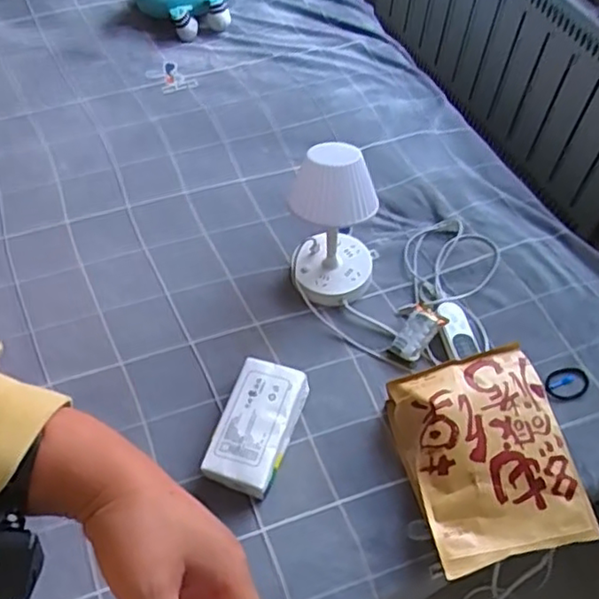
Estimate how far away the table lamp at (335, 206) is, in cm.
100.3
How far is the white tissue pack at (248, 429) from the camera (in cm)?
89.4
